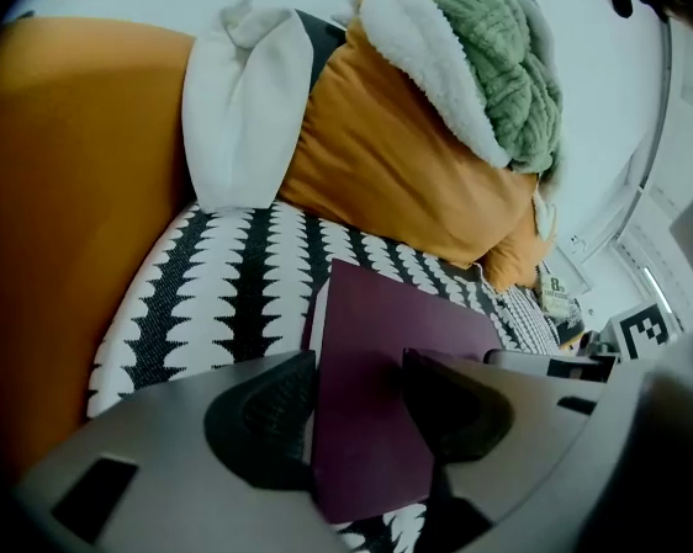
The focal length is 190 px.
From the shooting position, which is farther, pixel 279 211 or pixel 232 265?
pixel 279 211

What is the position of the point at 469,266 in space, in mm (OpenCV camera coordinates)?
(312, -21, 417)

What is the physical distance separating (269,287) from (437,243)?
10.95 inches

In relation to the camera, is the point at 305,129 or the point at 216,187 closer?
the point at 216,187

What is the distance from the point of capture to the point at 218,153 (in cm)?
13.5

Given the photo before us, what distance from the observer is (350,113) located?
172mm

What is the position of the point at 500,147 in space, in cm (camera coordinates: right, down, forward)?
(19.2, -16.0, 15.7)

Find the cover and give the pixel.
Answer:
(380,317)

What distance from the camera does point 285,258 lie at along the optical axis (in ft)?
0.65

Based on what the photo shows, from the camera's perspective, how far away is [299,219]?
249 millimetres

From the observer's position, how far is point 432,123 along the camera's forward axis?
16.2cm

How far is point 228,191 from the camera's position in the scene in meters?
0.17

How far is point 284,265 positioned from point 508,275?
2.025ft

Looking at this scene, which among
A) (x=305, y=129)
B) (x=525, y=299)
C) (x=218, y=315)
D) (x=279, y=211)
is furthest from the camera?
(x=525, y=299)

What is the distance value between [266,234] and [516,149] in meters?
0.34

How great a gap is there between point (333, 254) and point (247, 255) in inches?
4.01

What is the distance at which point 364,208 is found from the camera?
0.835 ft

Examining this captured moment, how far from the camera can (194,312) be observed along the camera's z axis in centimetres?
12.3
